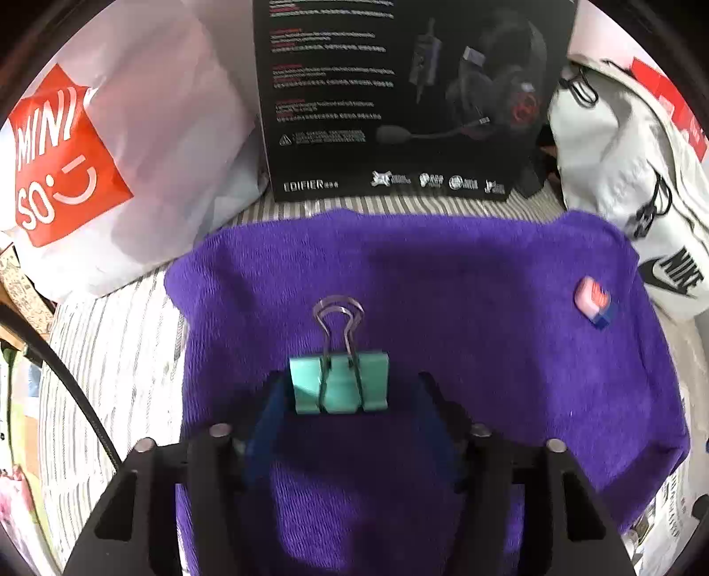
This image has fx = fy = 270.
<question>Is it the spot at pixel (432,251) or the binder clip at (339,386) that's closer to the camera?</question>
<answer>Looks like the binder clip at (339,386).</answer>
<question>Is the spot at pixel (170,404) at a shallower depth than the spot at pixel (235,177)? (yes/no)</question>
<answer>yes</answer>
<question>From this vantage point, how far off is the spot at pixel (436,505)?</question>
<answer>The camera is 3.8 inches from the spot at pixel (436,505).</answer>
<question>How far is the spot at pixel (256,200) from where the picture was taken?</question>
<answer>Somewhere near 7.5 inches.</answer>
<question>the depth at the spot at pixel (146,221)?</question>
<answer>That's 4.3 inches.</answer>
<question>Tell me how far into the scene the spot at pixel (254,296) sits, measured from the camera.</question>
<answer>Roughly 5.1 inches.</answer>
